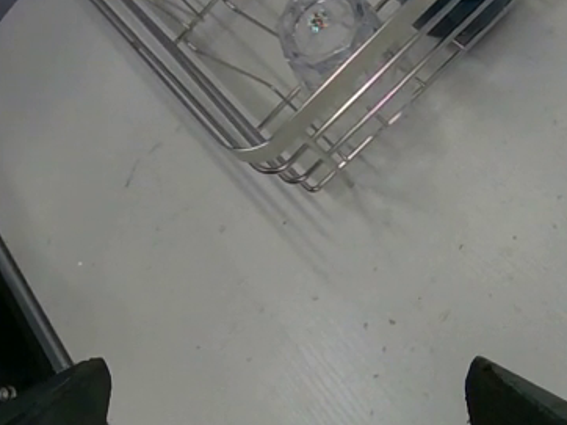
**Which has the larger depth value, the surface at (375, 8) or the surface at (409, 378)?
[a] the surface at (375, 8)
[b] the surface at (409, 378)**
[a] the surface at (375, 8)

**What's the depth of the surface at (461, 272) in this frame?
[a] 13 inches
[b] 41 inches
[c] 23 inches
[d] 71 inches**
[a] 13 inches

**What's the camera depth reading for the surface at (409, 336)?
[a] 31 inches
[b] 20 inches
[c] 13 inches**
[c] 13 inches

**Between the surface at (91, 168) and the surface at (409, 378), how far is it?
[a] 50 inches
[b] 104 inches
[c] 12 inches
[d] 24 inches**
[c] 12 inches

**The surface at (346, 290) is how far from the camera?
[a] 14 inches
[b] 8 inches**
[a] 14 inches

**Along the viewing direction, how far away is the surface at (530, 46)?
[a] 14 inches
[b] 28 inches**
[a] 14 inches

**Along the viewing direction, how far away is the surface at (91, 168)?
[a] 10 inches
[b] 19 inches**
[b] 19 inches

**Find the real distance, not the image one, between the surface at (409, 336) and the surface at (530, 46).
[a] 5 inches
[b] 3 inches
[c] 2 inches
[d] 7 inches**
[d] 7 inches

